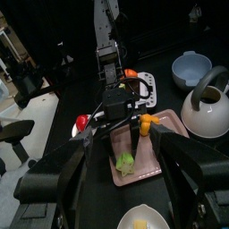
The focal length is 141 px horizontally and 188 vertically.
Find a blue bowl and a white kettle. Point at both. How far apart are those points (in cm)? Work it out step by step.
Blue bowl: pixel (191, 67), depth: about 55.9 cm
White kettle: pixel (207, 103), depth: about 40.7 cm
Offset in the image plane: about 12.2 cm
Depth offset = 55.9 - 40.7 = 15.2 cm
Total distance = sqrt(offset in the image plane^2 + depth offset^2) = sqrt(12.2^2 + 15.2^2) = 19.5 cm
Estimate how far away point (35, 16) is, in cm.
74.9
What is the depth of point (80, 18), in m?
0.762
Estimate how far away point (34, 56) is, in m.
0.816
